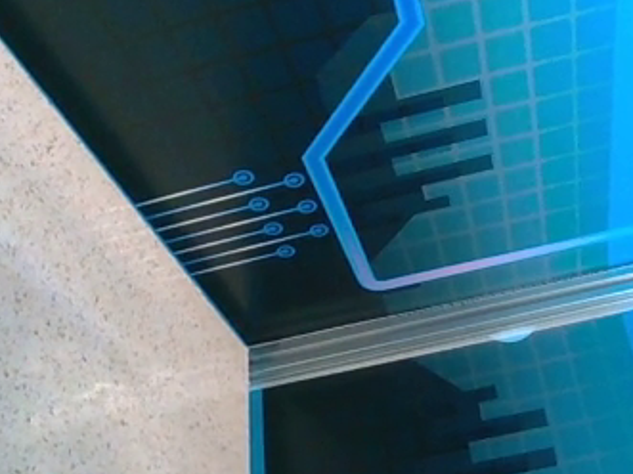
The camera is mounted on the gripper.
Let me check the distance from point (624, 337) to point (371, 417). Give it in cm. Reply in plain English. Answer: My estimate is 28.9 cm.
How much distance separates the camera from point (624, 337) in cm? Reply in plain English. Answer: It's 76.9 cm away.
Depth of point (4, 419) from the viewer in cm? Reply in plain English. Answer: Roughly 41.0 cm from the viewpoint.
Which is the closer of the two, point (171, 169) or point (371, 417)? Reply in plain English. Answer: Point (171, 169) is closer to the camera.
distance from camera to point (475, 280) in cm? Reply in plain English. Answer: About 79.5 cm from the camera.
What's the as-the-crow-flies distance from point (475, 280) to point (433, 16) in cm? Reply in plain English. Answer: It's about 34.5 cm.
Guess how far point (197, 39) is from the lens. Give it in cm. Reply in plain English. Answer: Somewhere near 53.9 cm.
